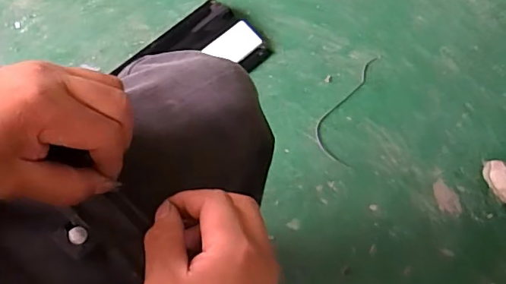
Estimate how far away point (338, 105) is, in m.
1.095
